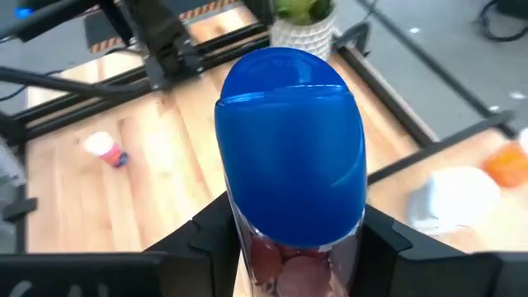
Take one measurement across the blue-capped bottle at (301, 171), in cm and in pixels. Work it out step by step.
Physical size ≈ 3.8 cm
Edge pixels: (226, 179), (364, 166)
Apparent size = sqrt((364 - 226)^2 + (179 - 166)^2) = 139 px
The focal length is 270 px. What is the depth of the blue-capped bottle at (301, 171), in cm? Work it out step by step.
Distance = focal length * physical size / apparent size = 270 * 3.8 / 139 = 7.4 cm
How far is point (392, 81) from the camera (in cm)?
166.2
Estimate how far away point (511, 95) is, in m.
1.54
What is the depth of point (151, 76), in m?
0.60
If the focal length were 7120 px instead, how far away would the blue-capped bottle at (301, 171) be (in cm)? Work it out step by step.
Distance = focal length * physical size / apparent size = 7120 * 3.8 / 139 = 194.6 cm
